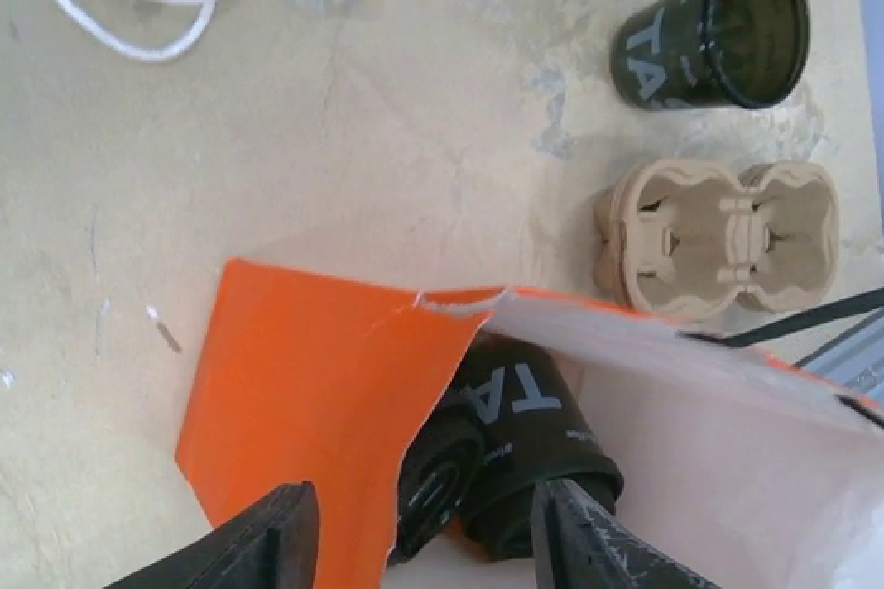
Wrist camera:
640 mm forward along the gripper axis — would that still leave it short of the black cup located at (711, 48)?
no
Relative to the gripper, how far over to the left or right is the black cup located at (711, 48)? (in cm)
Around 14.4 cm right.
